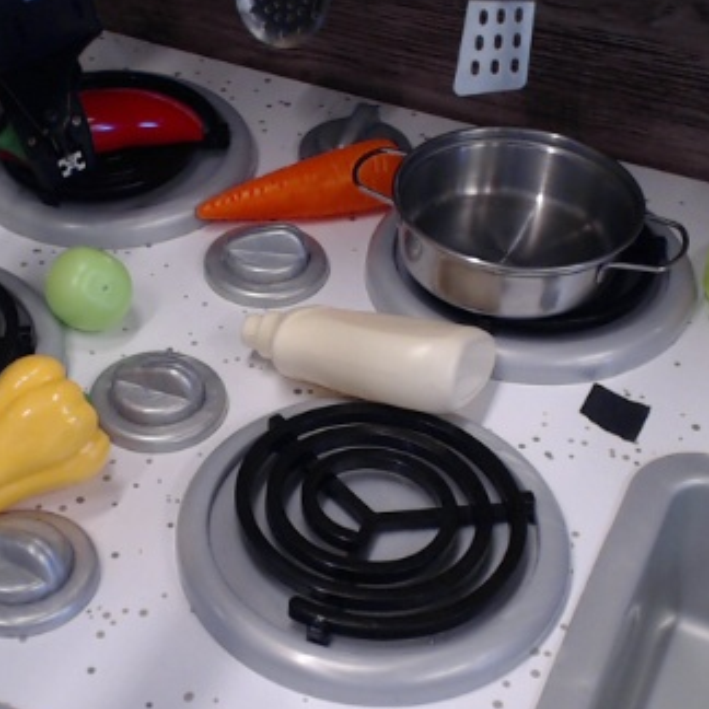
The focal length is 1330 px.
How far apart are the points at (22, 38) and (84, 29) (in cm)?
2.6
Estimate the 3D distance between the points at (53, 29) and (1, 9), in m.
0.026
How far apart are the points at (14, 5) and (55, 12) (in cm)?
1.8
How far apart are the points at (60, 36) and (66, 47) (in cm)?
0.6
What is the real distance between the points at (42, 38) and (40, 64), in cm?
1.1
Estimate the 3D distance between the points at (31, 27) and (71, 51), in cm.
2.0
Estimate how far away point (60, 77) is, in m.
0.529
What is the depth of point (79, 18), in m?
0.527
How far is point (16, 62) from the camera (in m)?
0.531
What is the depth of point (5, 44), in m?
0.521
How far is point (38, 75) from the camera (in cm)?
53.1
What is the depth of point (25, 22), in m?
0.516
